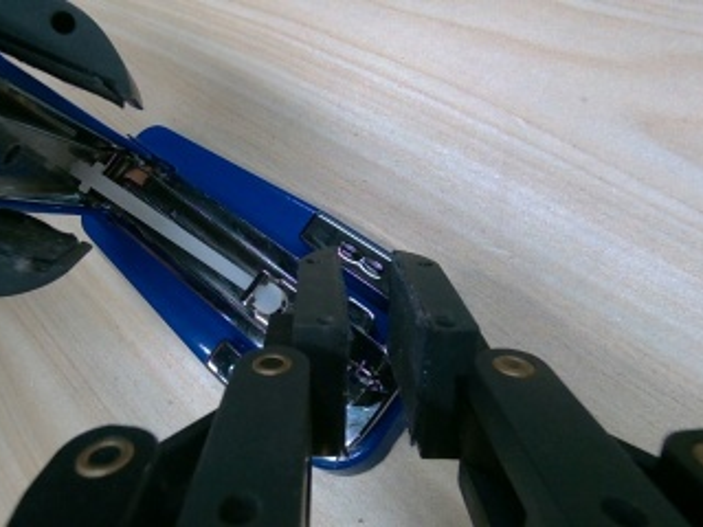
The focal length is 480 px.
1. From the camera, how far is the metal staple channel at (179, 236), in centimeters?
Depth: 13.0 centimeters.
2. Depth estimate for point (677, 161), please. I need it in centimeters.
I'd say 12.8 centimeters.
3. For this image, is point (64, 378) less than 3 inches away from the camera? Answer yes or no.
No
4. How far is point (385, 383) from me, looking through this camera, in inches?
It's about 4.1 inches away.
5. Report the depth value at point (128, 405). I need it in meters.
0.150 meters or so.
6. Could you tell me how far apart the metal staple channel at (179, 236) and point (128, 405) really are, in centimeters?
It comes to 6.2 centimeters.
